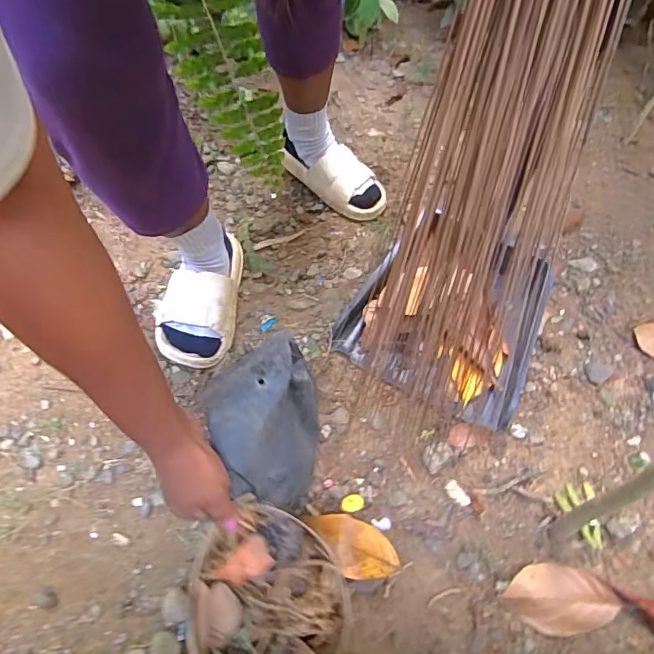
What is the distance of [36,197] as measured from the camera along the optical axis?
258 millimetres

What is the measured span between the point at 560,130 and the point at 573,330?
0.337 m

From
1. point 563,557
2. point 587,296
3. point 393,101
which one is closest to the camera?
point 563,557

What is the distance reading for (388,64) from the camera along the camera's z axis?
1.142 m

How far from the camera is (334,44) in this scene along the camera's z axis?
0.632 metres

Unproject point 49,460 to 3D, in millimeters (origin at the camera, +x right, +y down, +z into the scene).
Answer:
(-346, 169, 578)

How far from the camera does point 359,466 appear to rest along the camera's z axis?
58.7 cm

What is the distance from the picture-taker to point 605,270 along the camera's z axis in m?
0.729

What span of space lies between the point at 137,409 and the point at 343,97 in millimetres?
895

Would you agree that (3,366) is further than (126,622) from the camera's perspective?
Yes

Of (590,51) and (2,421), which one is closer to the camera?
(2,421)

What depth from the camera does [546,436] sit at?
0.600 m

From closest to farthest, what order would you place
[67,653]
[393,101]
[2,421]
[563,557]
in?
[67,653]
[563,557]
[2,421]
[393,101]

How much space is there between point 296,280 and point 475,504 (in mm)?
421

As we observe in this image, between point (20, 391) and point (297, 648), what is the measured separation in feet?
1.623

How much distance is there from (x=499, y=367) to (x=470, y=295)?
0.127m

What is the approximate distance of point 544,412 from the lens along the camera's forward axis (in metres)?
0.619

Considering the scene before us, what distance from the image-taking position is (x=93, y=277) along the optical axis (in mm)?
295

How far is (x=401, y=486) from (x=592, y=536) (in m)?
0.232

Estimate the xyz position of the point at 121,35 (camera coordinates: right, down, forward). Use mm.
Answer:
(-143, -202, 344)

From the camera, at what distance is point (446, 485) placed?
573 millimetres

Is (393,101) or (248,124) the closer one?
(248,124)

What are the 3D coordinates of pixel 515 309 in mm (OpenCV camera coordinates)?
(283, -24, 683)
